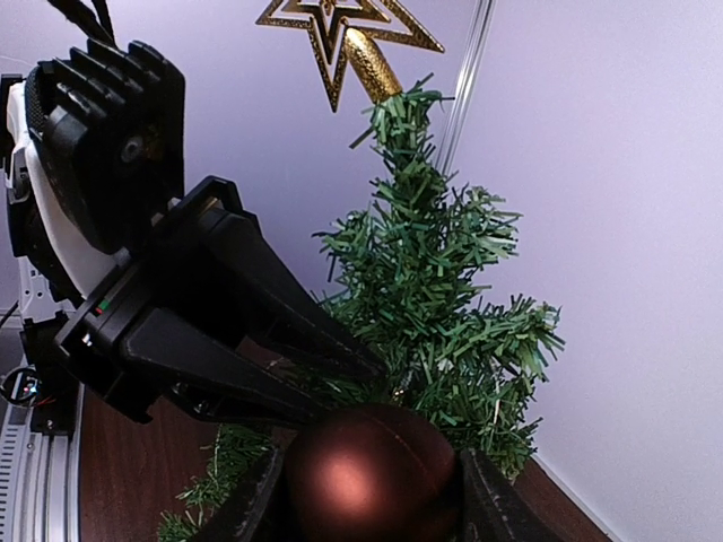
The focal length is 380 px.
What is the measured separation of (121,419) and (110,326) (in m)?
0.487

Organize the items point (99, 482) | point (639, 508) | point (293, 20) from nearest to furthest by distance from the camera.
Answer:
point (293, 20) < point (99, 482) < point (639, 508)

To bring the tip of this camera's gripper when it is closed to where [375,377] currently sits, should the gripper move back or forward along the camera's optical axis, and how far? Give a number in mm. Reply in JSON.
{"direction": "forward", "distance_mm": 36}

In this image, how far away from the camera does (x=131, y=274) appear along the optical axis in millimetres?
118

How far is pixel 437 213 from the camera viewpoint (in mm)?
142

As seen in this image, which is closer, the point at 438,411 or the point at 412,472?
the point at 412,472

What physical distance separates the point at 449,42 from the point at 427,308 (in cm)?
79.8

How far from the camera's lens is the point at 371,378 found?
129 mm

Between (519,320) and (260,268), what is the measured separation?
9.2 cm

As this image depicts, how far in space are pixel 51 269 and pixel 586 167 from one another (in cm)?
70.2

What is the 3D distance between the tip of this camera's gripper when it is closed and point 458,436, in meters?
0.062

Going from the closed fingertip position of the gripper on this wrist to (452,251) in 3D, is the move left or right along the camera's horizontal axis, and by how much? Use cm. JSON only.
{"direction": "right", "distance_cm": 3.2}

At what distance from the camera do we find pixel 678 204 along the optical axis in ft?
1.413

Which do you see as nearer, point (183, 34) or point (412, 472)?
point (412, 472)

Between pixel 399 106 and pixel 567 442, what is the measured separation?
26.61 inches

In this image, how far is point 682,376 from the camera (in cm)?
41.3

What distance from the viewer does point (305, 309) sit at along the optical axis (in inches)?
4.96

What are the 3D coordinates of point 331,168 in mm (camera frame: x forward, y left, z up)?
(753, 72, 201)

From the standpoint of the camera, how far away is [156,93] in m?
0.069

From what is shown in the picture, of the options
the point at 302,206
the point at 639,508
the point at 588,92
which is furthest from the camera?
the point at 302,206

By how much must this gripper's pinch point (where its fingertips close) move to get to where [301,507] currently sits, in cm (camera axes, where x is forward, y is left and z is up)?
(-1.9, 1.6, 0.1)

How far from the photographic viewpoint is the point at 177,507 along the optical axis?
0.367 m

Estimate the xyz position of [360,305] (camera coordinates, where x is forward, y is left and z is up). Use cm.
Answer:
(15.5, 0.3, -1.5)

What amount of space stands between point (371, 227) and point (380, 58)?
0.066m

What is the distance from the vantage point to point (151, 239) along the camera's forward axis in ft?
0.422

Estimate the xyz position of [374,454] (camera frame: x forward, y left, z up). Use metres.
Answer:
(0.075, -0.002, -0.040)

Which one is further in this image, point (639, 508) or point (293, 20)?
point (639, 508)
